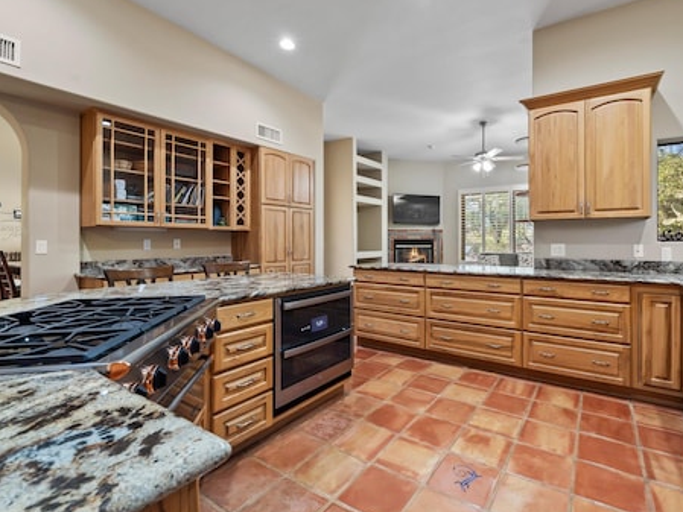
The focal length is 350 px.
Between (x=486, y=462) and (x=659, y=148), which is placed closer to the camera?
(x=486, y=462)

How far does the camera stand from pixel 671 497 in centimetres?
146

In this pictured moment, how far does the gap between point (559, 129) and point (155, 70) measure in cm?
356

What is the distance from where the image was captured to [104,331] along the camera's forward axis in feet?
3.92

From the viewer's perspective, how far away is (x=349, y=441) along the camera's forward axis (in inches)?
82.9

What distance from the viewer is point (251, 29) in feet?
11.0

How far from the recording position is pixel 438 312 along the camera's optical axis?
10.4 ft

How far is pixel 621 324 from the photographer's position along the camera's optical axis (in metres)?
2.30

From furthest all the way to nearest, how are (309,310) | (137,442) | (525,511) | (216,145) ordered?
(216,145) > (309,310) > (525,511) > (137,442)

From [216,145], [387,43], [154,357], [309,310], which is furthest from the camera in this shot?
[216,145]

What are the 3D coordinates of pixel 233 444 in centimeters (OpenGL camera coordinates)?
(-52, -95, -197)

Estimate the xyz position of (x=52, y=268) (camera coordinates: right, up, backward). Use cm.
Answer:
(-235, -8, -332)

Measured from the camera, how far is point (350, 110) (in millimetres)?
5156

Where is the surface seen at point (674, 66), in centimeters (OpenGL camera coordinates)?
(264, 150, -238)

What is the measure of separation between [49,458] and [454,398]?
2.43 metres

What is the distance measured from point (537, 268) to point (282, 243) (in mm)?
2927

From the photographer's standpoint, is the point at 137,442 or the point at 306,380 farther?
the point at 306,380

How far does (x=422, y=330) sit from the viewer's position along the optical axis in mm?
3266

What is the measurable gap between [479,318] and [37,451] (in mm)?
2861

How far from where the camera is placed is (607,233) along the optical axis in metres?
2.76

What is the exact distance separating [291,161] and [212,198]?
3.61 feet

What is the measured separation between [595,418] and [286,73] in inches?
173
